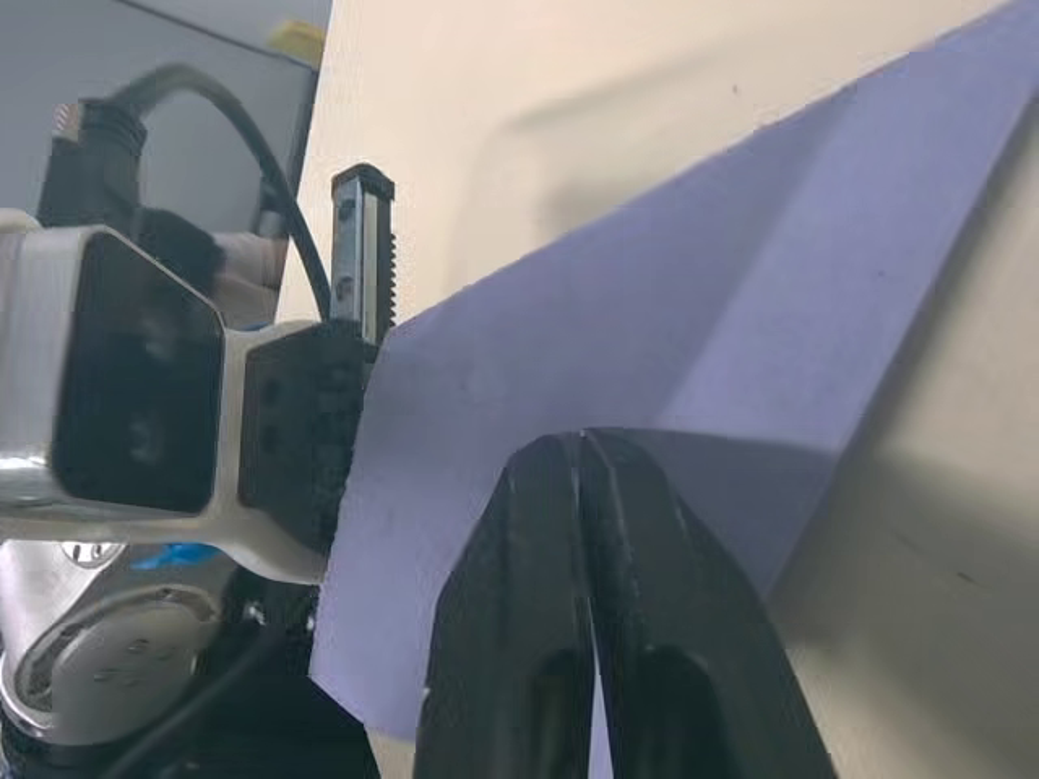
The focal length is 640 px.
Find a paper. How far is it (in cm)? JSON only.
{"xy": [731, 315], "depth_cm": 9.8}
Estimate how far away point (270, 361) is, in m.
0.143
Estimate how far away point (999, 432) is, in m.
0.081
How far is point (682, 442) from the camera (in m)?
0.098
